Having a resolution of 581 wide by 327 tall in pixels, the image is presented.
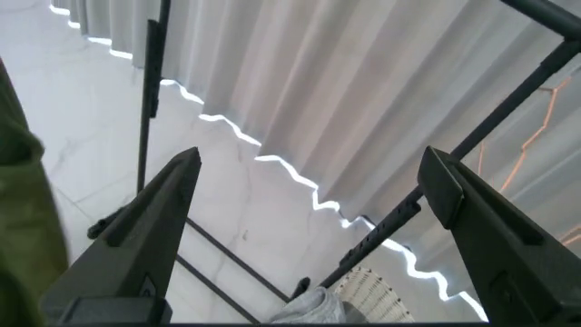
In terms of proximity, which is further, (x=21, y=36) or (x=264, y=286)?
(x=21, y=36)

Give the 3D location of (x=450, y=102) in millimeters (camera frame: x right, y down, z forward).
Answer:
(594, -221, 1074)

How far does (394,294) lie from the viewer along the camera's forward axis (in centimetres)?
79.6

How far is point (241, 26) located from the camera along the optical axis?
1.388m

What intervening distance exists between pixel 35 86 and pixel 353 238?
169.7cm

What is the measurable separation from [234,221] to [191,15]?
3.505 feet

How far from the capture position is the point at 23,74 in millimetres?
1387

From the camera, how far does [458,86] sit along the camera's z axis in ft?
3.406

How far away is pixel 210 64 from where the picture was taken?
5.158ft

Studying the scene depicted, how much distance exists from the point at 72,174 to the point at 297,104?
39.26 inches

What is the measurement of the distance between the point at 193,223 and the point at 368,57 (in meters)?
0.968

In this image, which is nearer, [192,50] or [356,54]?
[356,54]

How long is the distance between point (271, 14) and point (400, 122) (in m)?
0.728

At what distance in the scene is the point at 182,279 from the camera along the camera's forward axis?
40.88 inches

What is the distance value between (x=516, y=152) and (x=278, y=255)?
99.3cm

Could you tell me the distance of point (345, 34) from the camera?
3.867 ft

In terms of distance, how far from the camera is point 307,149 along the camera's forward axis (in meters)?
1.518

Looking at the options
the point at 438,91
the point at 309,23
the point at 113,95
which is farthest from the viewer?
the point at 113,95

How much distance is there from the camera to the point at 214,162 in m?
1.485

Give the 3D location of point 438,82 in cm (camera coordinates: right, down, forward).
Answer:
(54.5, -29.3, 106.8)

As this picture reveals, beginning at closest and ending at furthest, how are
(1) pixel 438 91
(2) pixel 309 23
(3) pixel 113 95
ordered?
(1) pixel 438 91 < (2) pixel 309 23 < (3) pixel 113 95

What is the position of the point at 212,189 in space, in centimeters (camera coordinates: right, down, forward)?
(-35.0, 12.5, 136.1)

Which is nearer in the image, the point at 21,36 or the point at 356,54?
the point at 356,54
